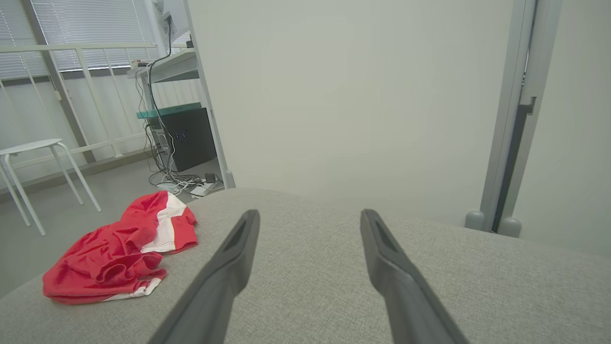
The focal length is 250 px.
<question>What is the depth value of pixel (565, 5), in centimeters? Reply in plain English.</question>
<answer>Depth: 41.6 centimeters.</answer>
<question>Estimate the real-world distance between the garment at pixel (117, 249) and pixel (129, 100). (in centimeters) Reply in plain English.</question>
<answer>Looks like 336.7 centimeters.</answer>
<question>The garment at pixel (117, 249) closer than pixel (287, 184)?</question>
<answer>yes</answer>
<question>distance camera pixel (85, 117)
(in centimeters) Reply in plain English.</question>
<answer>Around 272.8 centimeters.</answer>
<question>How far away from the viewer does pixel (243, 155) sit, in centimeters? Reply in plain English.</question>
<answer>I'd estimate 108.2 centimeters.</answer>
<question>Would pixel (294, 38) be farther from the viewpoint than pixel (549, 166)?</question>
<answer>yes</answer>
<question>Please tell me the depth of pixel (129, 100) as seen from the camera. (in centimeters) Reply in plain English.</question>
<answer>Roughly 298.1 centimeters from the viewpoint.</answer>
